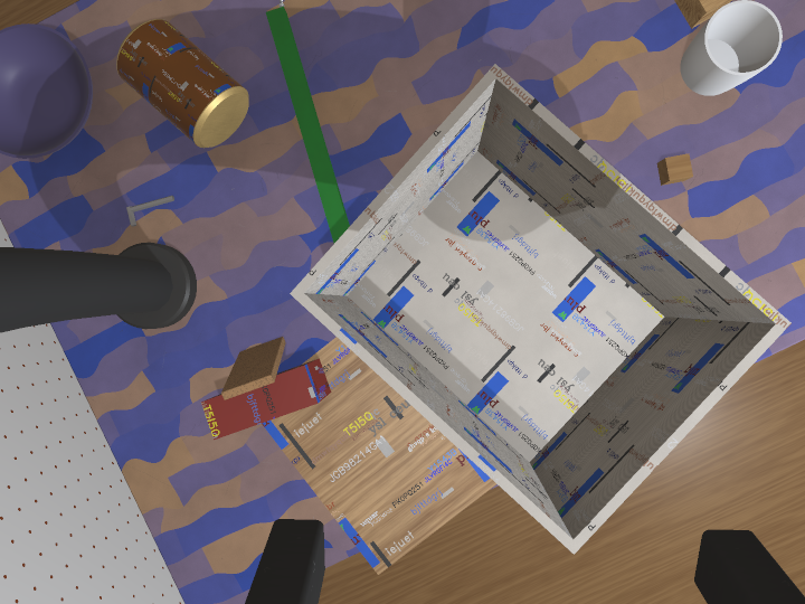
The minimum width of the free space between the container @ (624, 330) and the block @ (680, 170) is 3.6 inches.
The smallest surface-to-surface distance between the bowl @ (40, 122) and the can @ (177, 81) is 1.3 inches.
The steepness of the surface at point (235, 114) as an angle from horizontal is 90 deg.
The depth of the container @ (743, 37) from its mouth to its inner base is 2.5 inches.
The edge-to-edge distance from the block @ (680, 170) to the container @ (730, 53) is 2.6 inches.
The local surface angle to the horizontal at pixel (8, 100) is 31 deg.
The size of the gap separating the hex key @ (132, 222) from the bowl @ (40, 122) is 3.2 inches.
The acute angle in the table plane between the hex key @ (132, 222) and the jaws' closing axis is 16 deg.
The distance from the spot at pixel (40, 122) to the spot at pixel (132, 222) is 5.8 inches.
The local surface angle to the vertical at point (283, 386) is 90 deg.
